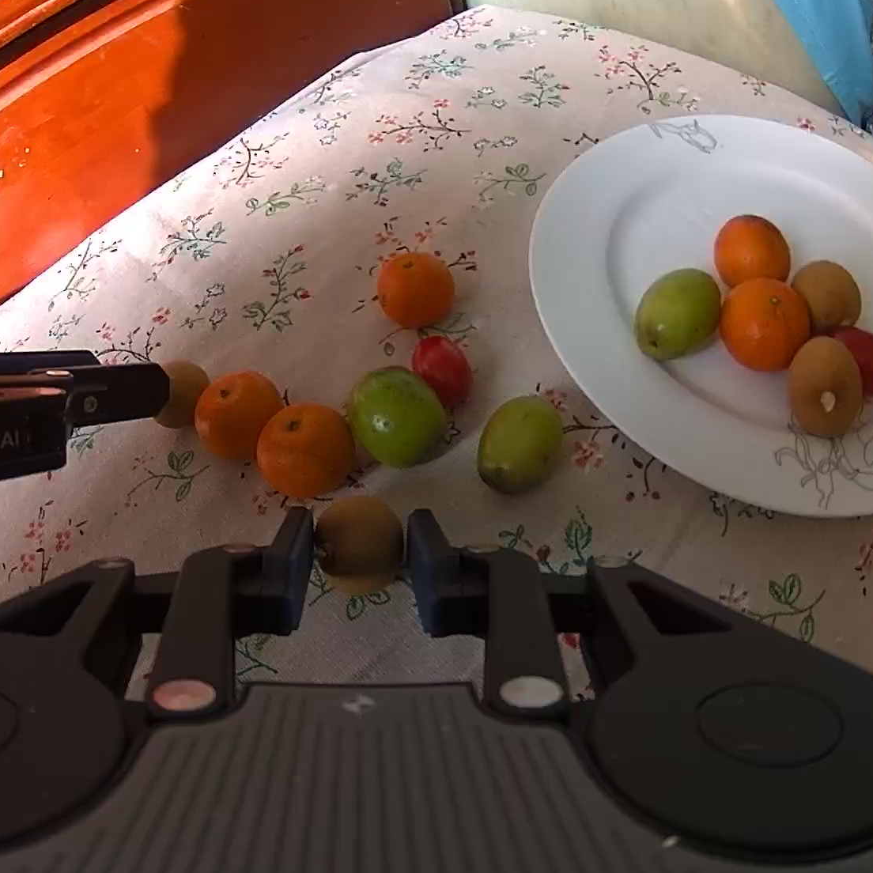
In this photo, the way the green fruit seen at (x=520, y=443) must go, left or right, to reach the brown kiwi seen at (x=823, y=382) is right.
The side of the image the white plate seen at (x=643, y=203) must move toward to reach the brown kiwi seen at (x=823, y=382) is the right.
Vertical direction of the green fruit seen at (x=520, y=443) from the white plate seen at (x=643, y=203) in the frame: down
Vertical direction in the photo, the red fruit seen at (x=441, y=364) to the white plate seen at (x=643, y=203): up.
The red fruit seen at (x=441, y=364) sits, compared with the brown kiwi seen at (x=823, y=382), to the left in the photo.
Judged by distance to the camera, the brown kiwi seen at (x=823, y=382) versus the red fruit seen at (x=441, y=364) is closer.
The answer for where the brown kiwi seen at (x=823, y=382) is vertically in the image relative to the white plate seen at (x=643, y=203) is down.
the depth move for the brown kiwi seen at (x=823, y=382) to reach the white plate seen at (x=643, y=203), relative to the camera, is farther
